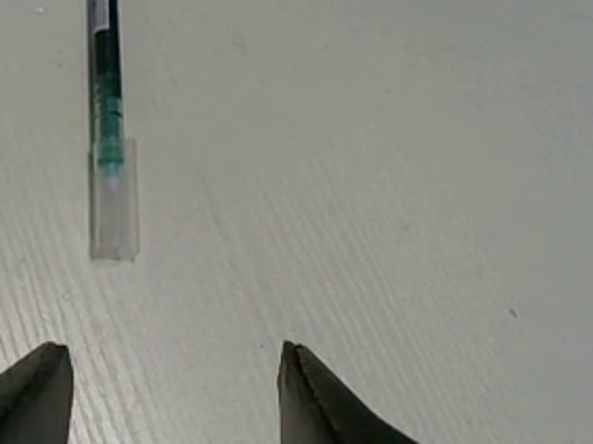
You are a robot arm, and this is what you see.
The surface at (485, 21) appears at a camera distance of 0.38 metres.
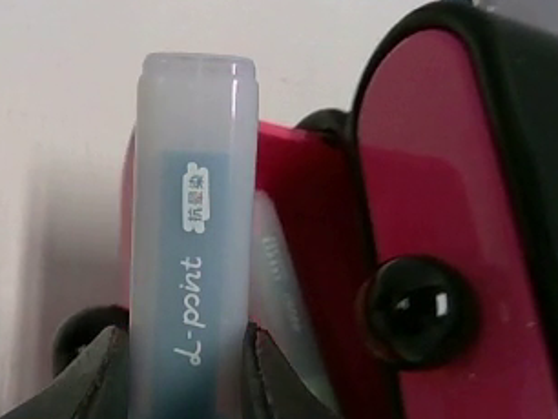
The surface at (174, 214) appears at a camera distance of 0.14 metres.
